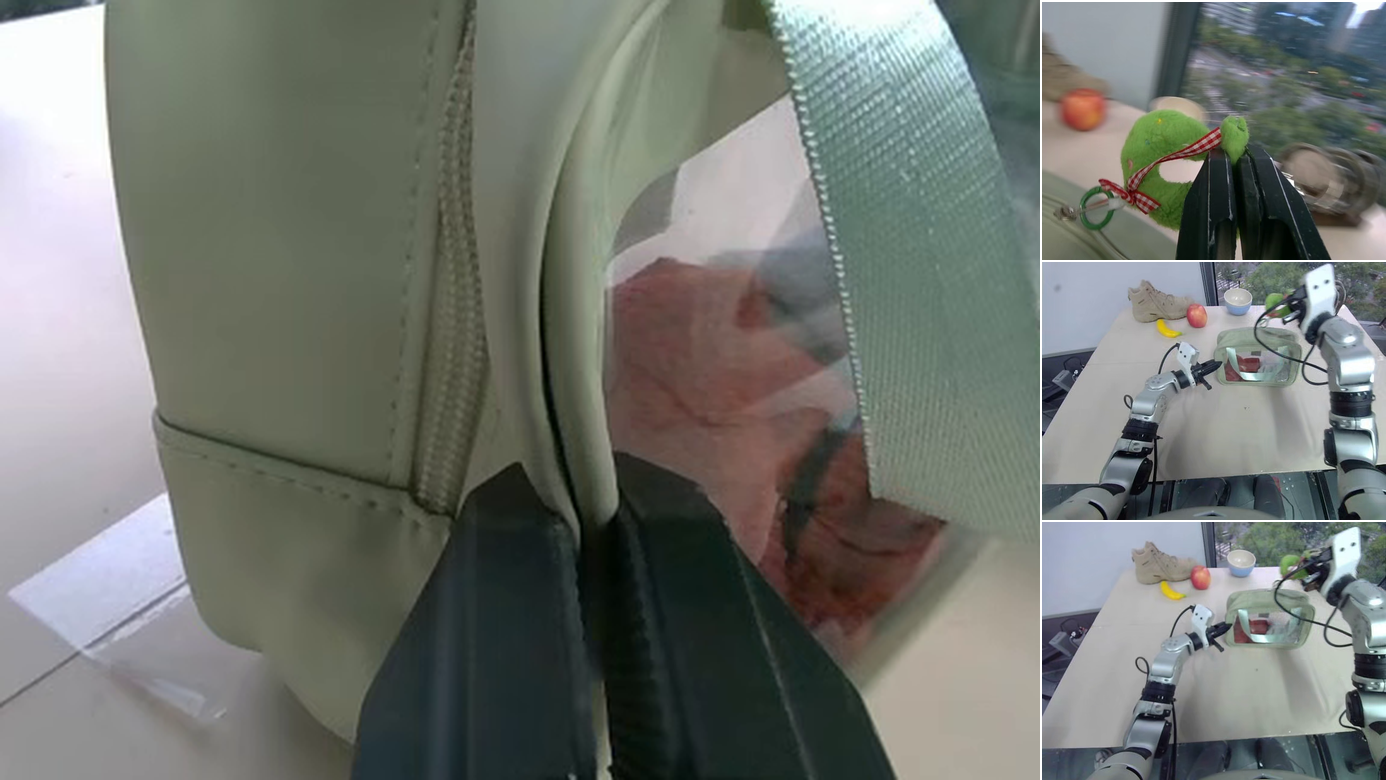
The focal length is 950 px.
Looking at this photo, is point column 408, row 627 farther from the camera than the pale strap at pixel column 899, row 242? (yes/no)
No
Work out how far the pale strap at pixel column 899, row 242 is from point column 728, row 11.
2.8 centimetres
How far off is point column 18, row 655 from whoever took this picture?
19.0 centimetres
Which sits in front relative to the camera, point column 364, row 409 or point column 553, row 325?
Point column 553, row 325
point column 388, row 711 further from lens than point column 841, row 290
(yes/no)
No
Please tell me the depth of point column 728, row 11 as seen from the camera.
8.9 centimetres
